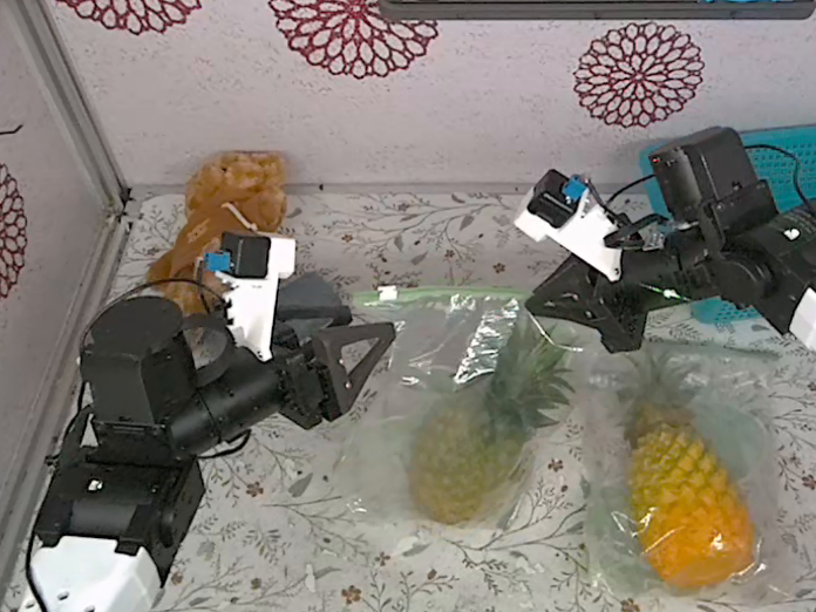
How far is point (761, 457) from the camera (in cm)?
96.1
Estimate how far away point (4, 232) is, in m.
1.02
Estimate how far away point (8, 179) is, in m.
1.03
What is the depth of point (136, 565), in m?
0.51
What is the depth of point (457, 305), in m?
0.73
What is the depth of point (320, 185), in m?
1.28
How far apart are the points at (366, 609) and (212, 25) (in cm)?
70.7
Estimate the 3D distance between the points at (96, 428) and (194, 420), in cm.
6.5
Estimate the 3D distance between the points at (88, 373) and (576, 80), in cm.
78.5
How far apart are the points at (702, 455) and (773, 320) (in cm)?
32.5
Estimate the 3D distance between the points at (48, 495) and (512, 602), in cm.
48.1
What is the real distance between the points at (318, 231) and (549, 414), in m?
0.51
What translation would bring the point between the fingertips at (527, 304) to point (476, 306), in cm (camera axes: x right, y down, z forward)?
-4.4, 0.1, -1.5
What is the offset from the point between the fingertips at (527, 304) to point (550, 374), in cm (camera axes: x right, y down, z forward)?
2.3, 6.6, 4.4
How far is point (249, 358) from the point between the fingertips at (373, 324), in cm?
11.4
